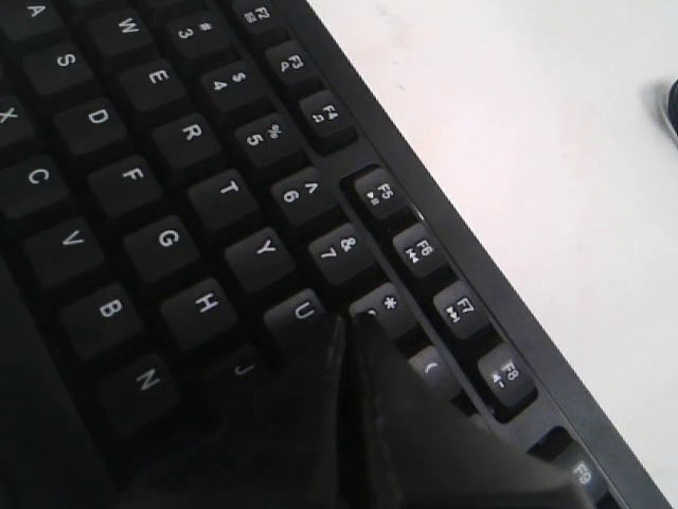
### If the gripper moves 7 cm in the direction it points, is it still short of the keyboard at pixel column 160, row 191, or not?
No.

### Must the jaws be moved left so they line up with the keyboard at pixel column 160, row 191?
Yes.

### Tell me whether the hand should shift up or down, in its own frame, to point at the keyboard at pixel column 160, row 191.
Up.

